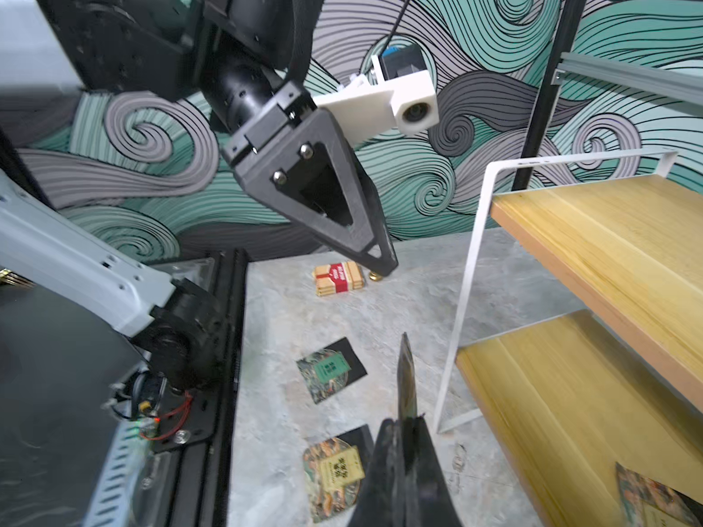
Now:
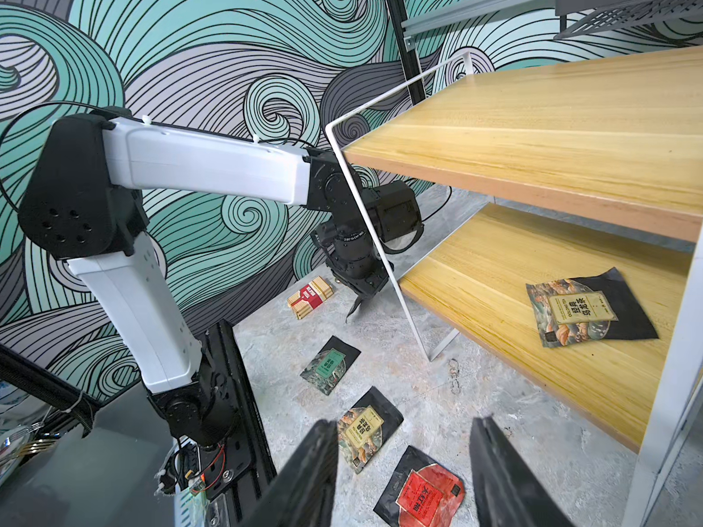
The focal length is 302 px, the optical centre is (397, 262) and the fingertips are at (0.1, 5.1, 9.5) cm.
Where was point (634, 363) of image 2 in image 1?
out of view
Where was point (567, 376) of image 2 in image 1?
out of view
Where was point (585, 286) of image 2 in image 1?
[693, 515]
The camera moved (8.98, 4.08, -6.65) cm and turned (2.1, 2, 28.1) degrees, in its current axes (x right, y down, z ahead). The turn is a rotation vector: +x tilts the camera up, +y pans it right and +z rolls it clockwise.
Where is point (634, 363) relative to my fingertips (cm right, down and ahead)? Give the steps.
In image 1: out of view, so can't triangulate
Estimated depth: about 23.0 cm
Right of the camera: about 18.1 cm
Down from the camera: about 7.2 cm
From the fingertips = (right, down, depth) - fingertips = (18.1, 7.2, 23.0) - (0.1, 5.1, 9.5) = (18.0, 2.1, 13.5) cm
If I closed now, would that point be between the fingertips? no
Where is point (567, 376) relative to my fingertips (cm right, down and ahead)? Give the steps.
In image 1: out of view, so can't triangulate
Estimated depth: about 24.0 cm
Right of the camera: about 13.5 cm
Down from the camera: about 8.5 cm
From the fingertips = (right, down, depth) - fingertips = (13.5, 8.5, 24.0) - (0.1, 5.1, 9.5) = (13.4, 3.4, 14.5) cm
If I closed now, would that point be between the fingertips? no
